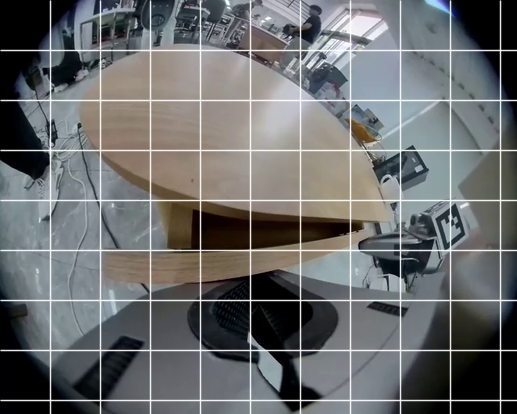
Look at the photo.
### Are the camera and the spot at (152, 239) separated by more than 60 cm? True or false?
False

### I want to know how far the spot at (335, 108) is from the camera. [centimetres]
It's about 217.3 cm away.

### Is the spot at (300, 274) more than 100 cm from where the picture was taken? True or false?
False

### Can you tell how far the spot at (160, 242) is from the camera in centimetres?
The depth is 38.2 cm.

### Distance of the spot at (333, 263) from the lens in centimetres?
I'd estimate 82.3 cm.

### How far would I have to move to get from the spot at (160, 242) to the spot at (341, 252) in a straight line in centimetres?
The distance is about 127.0 cm.

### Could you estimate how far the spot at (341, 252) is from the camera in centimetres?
It's 93.5 cm away.

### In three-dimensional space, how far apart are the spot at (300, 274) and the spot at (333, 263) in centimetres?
About 38.4 cm apart.

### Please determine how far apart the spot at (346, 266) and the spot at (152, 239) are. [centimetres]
Roughly 137.0 cm.

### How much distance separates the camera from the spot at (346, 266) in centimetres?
I'd say 89.9 cm.

